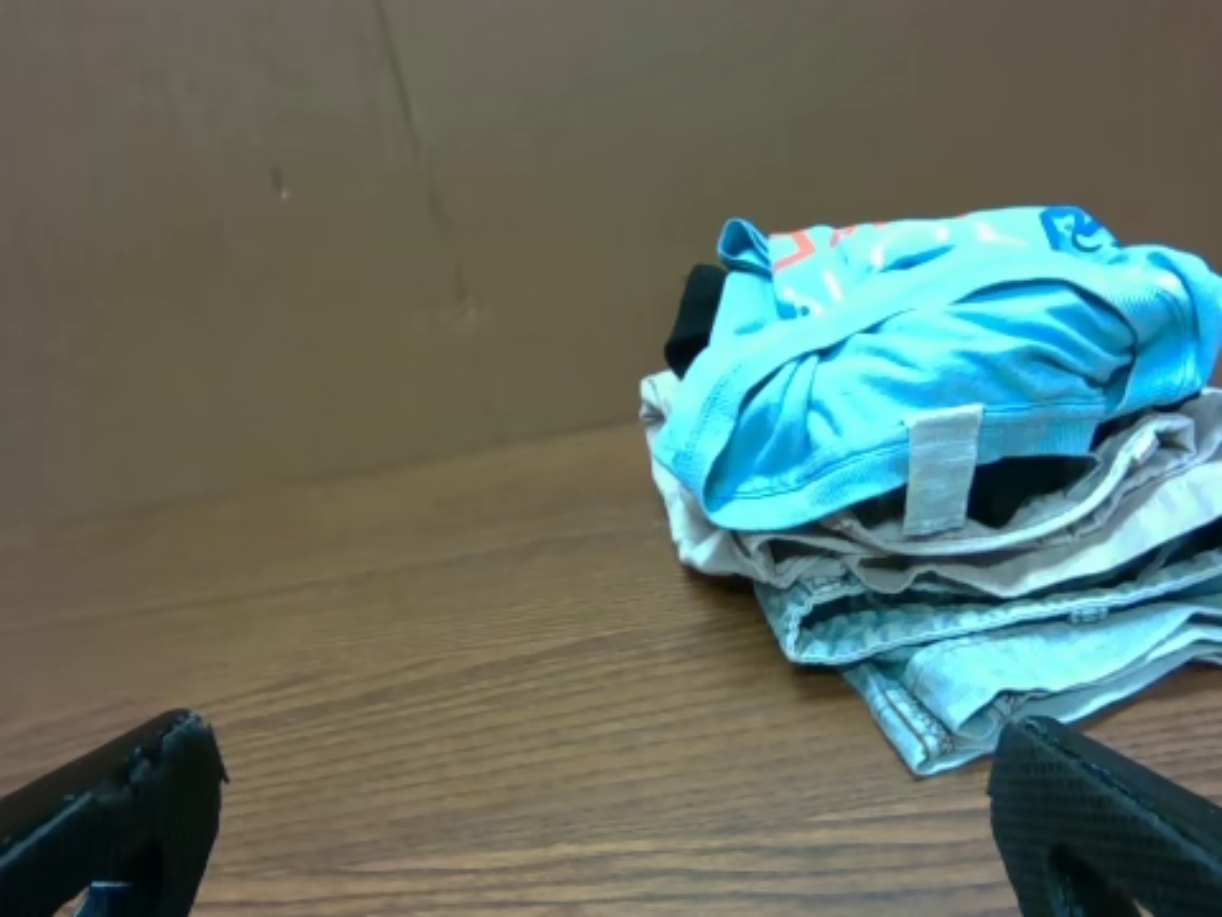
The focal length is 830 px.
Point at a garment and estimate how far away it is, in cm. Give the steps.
Position in the image: (930, 347)
Endpoints: (683, 382), (1212, 361)
Apparent size = sqrt((1212 - 683)**2 + (382 - 361)**2) = 529 px
Actual size ~ 20.1 cm
Distance from the camera = focal length * actual size / apparent size = 830 * 20.1 / 529 = 31.5 cm
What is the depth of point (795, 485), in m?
0.32
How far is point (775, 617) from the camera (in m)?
0.35
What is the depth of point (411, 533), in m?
0.55
